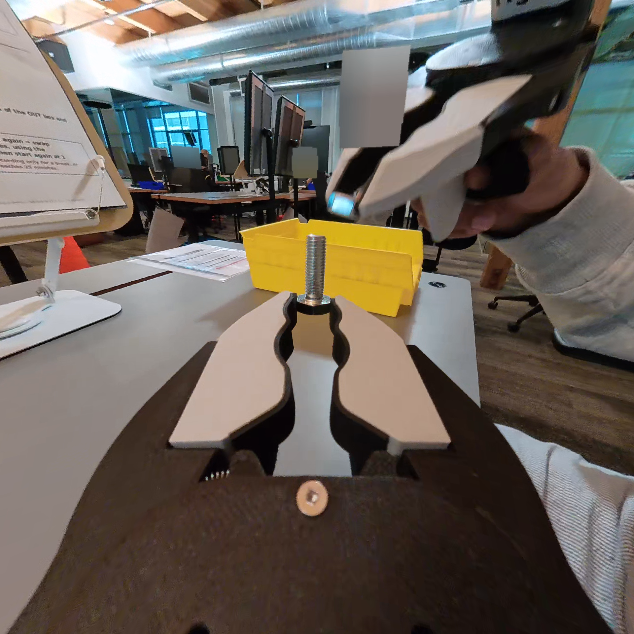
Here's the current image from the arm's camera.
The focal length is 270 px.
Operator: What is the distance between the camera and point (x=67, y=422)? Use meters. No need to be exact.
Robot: About 0.22 meters
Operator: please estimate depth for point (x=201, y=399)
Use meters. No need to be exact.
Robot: About 0.07 meters
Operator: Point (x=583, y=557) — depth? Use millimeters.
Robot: About 214 millimeters
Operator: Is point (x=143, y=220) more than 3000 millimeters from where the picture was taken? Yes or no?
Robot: Yes
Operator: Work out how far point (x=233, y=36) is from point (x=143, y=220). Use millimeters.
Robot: About 3310 millimeters
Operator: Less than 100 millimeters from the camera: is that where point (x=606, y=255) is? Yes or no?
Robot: No
